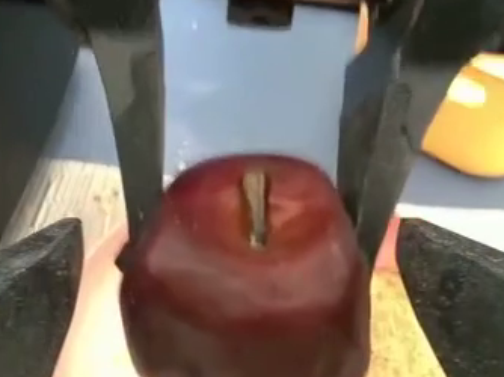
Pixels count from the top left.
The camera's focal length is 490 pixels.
Prompt: What's the distance to the dark red apple at (246,269) from the camera position?
Response: 0.09 meters

Prompt: To get the stem at (252,180) straight ahead of the gripper, up or down in its camera view?
Response: up

Prompt: Checking: how far is the stem at (252,180) from my camera right now?
Response: 0.11 meters

